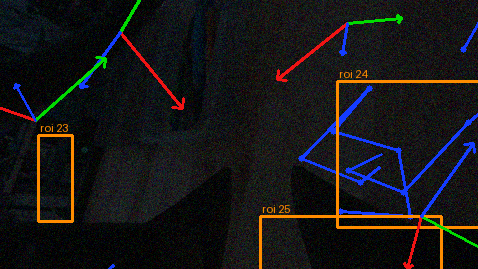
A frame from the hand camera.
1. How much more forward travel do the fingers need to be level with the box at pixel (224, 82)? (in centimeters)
13.7
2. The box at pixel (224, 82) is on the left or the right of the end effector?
left
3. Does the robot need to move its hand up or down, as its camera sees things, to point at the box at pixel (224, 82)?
up
